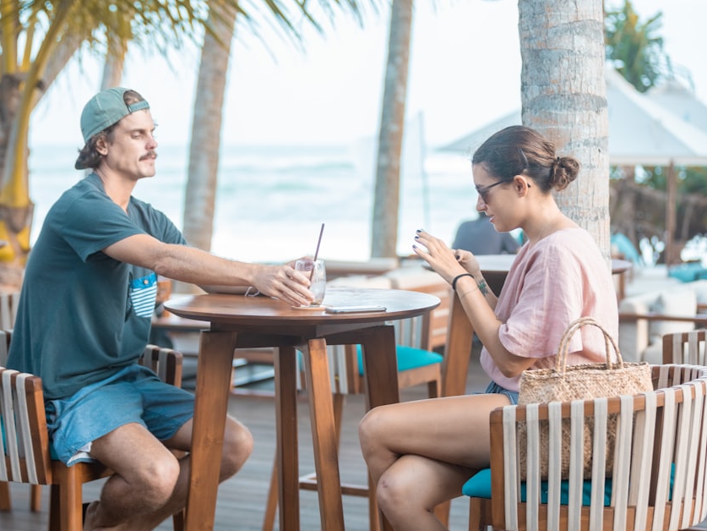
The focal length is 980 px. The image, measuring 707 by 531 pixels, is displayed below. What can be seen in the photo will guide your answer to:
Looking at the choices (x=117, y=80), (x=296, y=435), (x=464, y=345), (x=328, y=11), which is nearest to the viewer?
(x=296, y=435)

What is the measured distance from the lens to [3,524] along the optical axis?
146 inches

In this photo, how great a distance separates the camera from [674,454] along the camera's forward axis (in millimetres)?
2016

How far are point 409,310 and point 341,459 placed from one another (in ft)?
8.34

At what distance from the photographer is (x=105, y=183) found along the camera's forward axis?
286 cm

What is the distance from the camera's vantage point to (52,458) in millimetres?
2554

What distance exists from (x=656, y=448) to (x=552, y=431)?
27 centimetres

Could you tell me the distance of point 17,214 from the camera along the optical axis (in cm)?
560

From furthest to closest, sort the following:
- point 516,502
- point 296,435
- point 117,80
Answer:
point 117,80 → point 296,435 → point 516,502

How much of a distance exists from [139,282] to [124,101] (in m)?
0.55

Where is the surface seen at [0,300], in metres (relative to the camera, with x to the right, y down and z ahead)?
(-1.39, 0.14, 3.83)

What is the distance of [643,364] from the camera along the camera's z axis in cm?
212

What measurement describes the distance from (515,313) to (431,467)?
41 cm

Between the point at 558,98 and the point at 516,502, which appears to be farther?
the point at 558,98

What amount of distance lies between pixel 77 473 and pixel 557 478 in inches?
50.5

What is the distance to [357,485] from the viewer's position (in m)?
4.05

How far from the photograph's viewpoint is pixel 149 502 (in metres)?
2.60

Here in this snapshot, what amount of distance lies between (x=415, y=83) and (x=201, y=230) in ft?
91.6

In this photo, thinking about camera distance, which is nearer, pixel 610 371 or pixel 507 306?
pixel 610 371

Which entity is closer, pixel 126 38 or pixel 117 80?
pixel 126 38

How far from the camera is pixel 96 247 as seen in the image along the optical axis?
2593 millimetres

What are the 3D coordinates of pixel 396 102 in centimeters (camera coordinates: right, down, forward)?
(43, -161, 964)

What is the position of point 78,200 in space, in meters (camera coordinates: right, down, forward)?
(-0.75, -0.18, 2.65)
